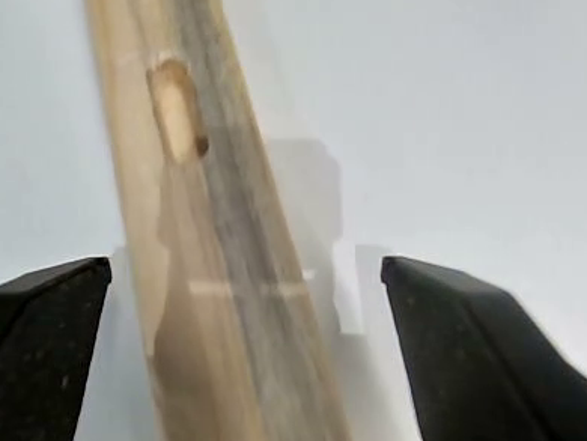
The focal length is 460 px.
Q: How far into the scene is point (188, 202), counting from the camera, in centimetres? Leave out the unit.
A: 10.8
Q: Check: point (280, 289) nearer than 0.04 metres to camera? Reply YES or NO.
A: NO
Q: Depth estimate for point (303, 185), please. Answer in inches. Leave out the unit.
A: 5.1
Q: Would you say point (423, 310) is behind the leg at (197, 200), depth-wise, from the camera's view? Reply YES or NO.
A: NO
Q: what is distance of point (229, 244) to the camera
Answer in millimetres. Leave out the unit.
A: 104
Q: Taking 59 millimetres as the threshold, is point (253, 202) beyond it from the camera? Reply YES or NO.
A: YES
